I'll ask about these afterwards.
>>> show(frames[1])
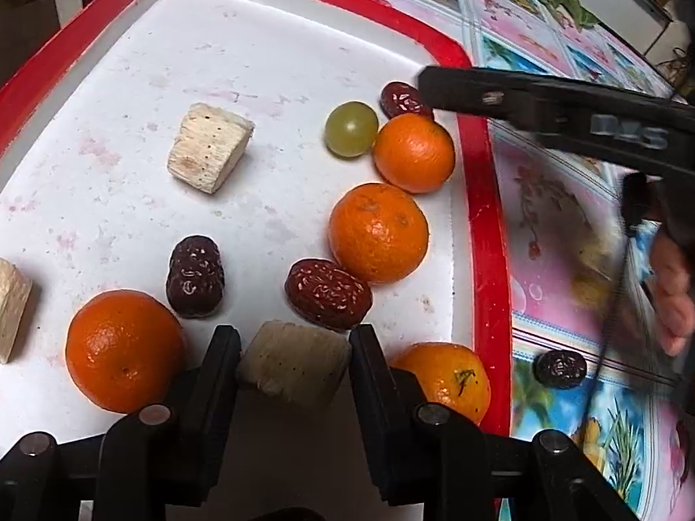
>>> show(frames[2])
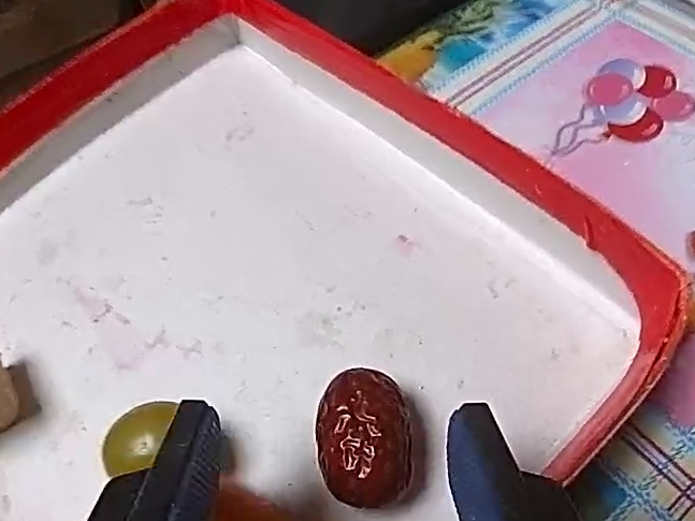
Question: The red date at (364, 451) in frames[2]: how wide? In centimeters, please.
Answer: around 2.3 cm

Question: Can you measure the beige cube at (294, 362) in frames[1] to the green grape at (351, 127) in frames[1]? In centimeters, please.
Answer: around 10.6 cm

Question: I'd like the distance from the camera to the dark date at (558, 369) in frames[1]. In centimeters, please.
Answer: around 15.0 cm

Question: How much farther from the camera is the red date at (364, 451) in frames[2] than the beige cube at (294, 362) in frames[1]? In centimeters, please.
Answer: 3.3 cm

